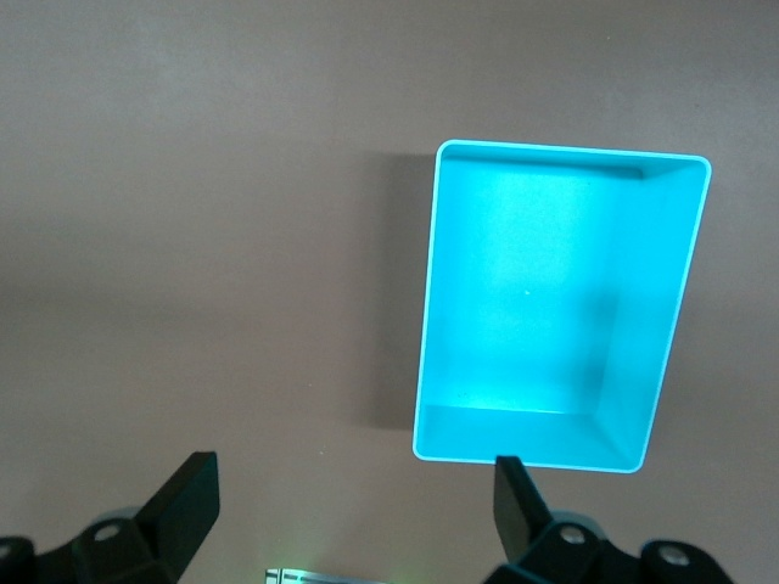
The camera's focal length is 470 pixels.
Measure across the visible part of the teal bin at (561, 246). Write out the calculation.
True span ≈ 25.3 cm
Edges: (426, 296), (677, 317)
Apparent span = √((677 - 426)² + (317 - 296)²) = 252 px
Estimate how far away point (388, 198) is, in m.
0.523
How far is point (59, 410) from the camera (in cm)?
60.5
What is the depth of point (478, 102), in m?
0.494
